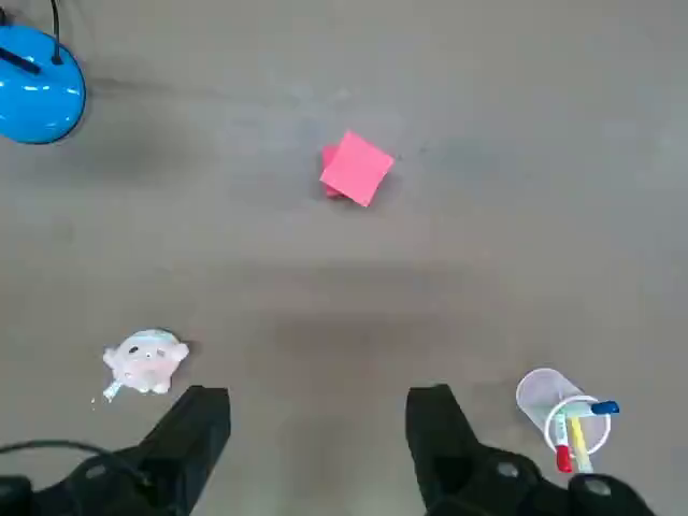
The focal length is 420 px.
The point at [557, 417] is 6 cm above the table.
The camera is 58 cm above the table.
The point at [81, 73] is 0 cm above the table.
